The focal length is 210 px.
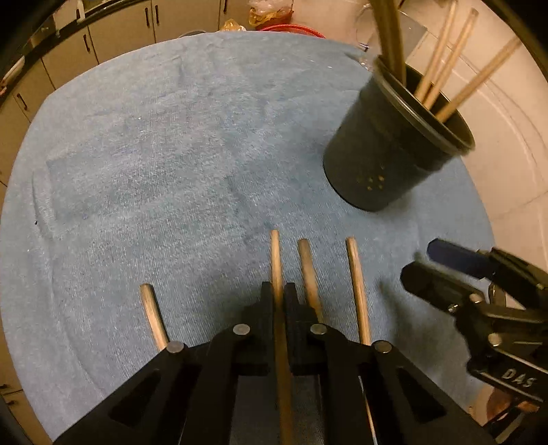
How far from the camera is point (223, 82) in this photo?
15.3 cm

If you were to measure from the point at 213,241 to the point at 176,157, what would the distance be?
0.212ft

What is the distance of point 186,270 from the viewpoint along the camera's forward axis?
0.340 ft

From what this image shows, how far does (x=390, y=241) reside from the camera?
133mm

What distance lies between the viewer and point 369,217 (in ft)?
0.444

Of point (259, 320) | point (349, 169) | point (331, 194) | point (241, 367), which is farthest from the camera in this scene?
point (331, 194)

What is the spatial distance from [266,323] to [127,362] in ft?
0.285

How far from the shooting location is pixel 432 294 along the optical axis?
0.219 ft

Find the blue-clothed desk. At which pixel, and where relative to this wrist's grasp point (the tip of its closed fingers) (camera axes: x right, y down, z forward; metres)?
[154, 164], offset (-0.079, -0.081, -0.013)

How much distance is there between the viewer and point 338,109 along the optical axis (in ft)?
0.549

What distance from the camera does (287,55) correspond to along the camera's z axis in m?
0.191

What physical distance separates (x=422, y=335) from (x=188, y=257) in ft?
0.561

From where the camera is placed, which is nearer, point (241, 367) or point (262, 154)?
point (241, 367)

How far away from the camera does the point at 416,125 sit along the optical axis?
0.065 metres

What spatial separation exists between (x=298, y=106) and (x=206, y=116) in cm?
7.8

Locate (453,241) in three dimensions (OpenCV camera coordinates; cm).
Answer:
(17.8, 0.7, 15.1)

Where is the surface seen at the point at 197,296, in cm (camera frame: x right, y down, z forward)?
(-4.0, 3.2, 10.1)

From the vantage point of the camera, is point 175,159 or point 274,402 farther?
point 175,159
